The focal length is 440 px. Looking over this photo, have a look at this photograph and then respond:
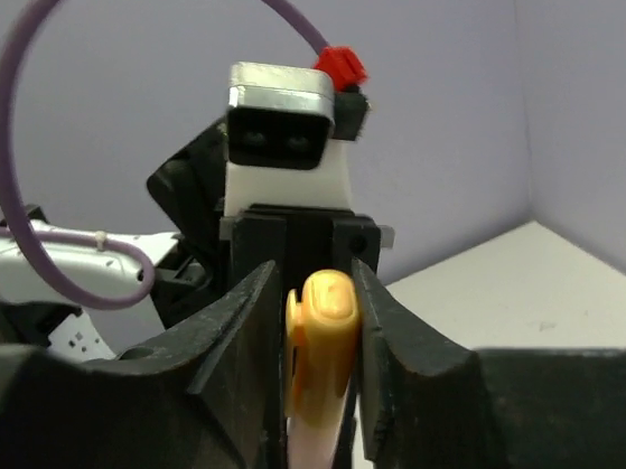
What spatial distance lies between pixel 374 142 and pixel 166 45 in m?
0.369

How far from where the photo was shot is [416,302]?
834 millimetres

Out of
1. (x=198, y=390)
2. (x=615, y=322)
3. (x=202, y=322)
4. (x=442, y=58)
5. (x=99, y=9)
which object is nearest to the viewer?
(x=198, y=390)

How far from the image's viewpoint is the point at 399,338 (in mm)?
83

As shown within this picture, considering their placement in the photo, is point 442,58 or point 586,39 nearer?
point 586,39

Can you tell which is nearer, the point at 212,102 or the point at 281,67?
the point at 281,67

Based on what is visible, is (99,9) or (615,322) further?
(615,322)

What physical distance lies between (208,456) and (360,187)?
0.747m

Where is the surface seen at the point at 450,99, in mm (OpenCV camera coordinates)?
(248, -244, 774)

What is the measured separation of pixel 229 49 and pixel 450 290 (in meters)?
0.574

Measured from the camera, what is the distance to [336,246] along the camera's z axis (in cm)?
18.4

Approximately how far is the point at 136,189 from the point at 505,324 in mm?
639

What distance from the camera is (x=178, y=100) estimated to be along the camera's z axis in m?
0.662

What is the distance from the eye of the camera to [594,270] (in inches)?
29.76

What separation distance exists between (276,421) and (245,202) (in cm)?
9.1

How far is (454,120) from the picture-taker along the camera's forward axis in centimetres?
79.4

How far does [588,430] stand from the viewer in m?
0.030

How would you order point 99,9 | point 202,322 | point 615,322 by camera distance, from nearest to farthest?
point 202,322, point 99,9, point 615,322

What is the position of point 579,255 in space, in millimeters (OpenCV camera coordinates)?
(495, 40, 796)

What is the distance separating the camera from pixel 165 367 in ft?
0.209

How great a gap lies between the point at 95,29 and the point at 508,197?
795 mm

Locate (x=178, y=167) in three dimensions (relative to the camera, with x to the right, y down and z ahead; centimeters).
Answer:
(-7.8, -3.9, 25.6)

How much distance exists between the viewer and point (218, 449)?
7.9cm
